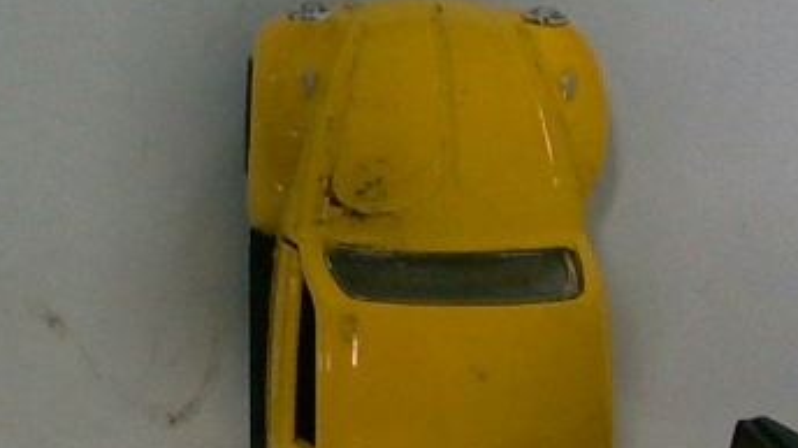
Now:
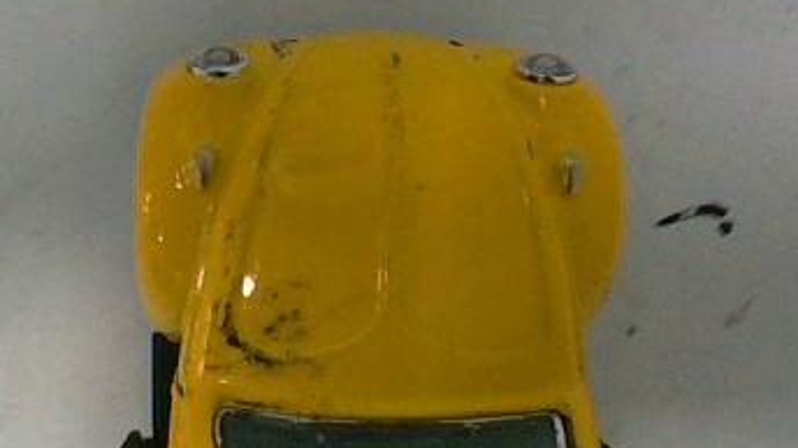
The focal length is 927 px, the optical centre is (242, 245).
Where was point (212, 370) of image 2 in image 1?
moved
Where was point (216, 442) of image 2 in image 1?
moved
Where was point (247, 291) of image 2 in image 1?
moved
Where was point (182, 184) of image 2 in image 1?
moved
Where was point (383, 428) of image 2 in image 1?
moved
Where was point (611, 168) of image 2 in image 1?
moved
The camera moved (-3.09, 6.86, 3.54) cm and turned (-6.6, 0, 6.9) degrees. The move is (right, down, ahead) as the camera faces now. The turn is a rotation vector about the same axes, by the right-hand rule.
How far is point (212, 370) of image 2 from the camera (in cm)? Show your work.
Same point in image 1: it moved, so can't triangulate
Depth ≈ 7.7 cm
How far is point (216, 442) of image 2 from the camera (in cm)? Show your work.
Same point in image 1: it moved, so can't triangulate
Depth ≈ 7.5 cm
